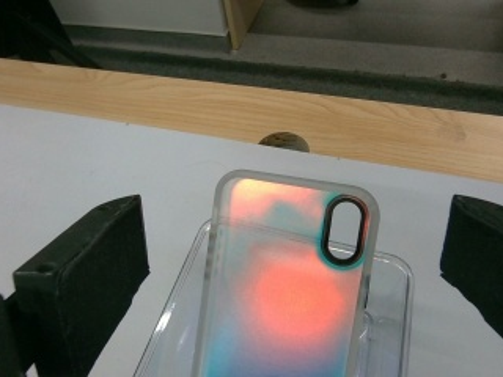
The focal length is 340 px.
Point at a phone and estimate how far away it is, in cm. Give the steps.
Location: (285, 292)
Endpoints: (204, 271), (367, 292)
Apparent size = sqrt((367 - 204)^2 + (292 - 271)^2) = 164 px
Real size: about 7.3 cm
Distance = focal length * real size / apparent size = 340 * 7.3 / 164 = 15.1 cm
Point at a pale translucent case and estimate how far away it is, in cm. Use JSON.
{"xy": [165, 362], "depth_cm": 19.9}
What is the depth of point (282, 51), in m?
1.43
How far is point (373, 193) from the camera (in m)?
0.25
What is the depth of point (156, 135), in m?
0.31
